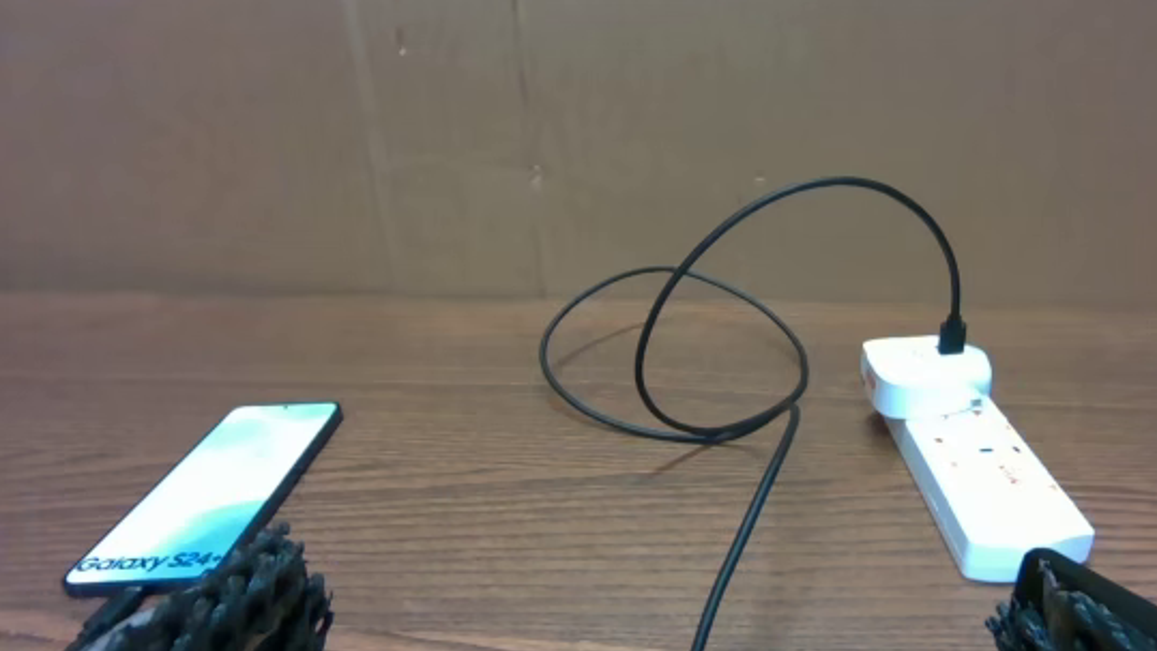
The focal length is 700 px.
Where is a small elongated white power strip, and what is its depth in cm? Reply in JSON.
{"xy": [1005, 512], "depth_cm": 33.5}
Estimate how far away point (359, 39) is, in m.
0.569
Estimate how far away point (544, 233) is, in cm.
62.8
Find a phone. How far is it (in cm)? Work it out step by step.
Location: (222, 490)
Endpoints: (127, 585), (314, 401)
Size in pixels = sqrt((314 - 127)^2 + (585 - 401)^2) = 262 px
Actual size ≈ 15.5 cm
Depth = focal length * actual size / size in pixels = 700 * 15.5 / 262 = 41.4 cm
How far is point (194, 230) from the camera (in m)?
0.663
